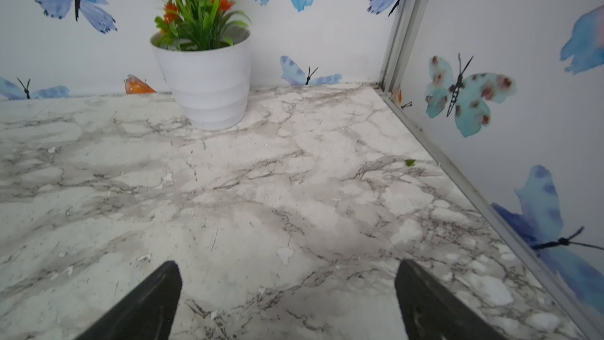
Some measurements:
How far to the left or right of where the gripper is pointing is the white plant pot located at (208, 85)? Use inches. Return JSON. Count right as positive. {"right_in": -3.7}
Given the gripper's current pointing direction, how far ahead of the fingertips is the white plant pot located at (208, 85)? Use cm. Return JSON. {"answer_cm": 22.2}
